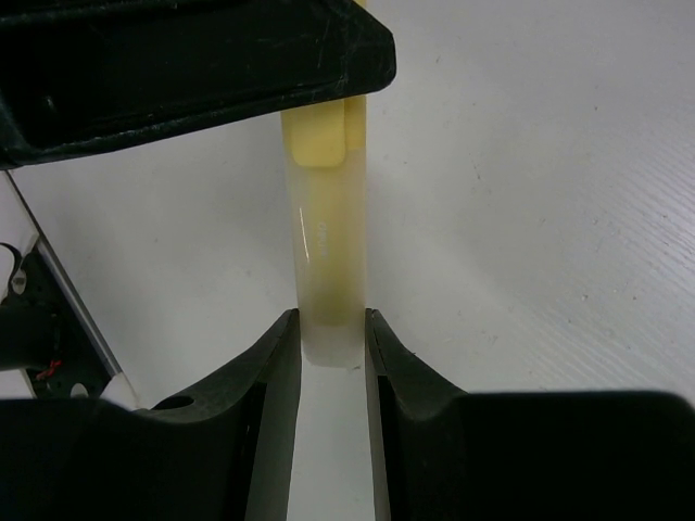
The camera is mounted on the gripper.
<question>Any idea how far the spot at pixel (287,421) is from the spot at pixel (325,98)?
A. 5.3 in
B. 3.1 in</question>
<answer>B</answer>
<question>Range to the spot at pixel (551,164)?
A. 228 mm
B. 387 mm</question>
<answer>A</answer>
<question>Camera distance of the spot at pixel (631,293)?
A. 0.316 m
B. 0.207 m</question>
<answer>B</answer>
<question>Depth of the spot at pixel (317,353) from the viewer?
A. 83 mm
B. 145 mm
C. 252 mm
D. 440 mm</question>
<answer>B</answer>
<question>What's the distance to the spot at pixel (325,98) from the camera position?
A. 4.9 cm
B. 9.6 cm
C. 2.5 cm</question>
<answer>B</answer>
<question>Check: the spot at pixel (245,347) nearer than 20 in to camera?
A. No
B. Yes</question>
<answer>B</answer>
